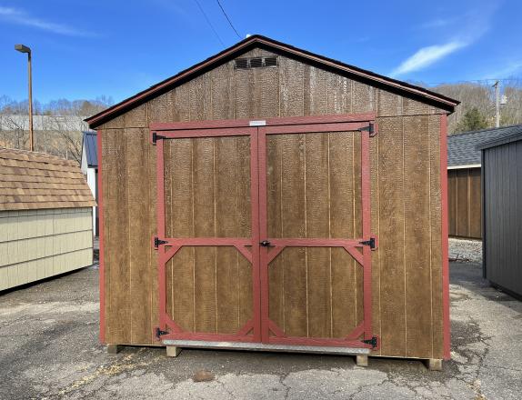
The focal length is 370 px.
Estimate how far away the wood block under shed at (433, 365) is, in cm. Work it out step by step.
Endpoints: (426, 364), (442, 364)
True span ~ 15.5 cm
Span in the image = 442 - 426 = 16 px
Depth = focal length * true span / span in the image = 370 * 15.5 / 16 = 358.4 cm
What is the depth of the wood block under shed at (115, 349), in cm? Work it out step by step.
Endpoints: (106, 348), (122, 348)
True span ~ 16.9 cm
Span in the image = 122 - 106 = 16 px
Depth = focal length * true span / span in the image = 370 * 16.9 / 16 = 390.8 cm
